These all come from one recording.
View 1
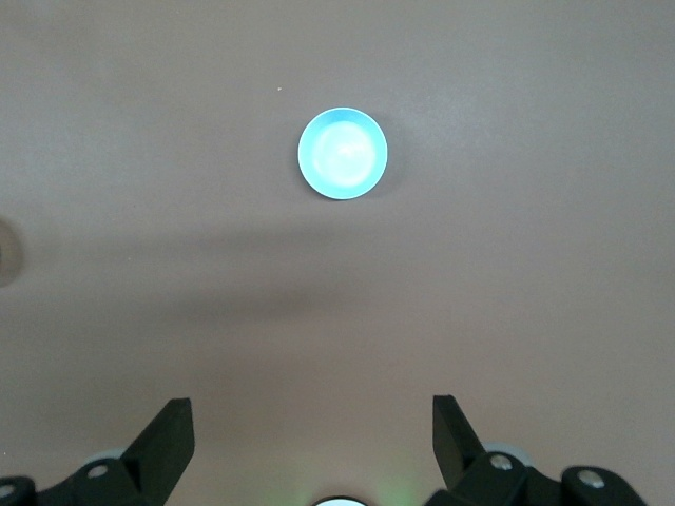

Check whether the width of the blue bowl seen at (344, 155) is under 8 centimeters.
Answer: Nope.
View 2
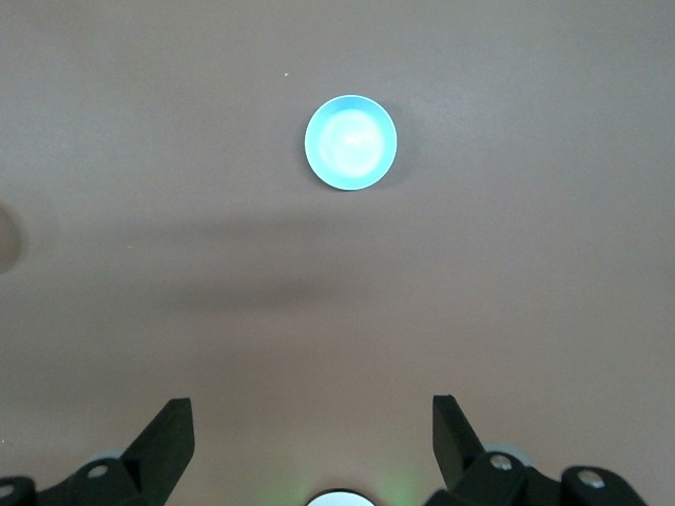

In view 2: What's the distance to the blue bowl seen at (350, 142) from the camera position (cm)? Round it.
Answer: About 56 centimeters.
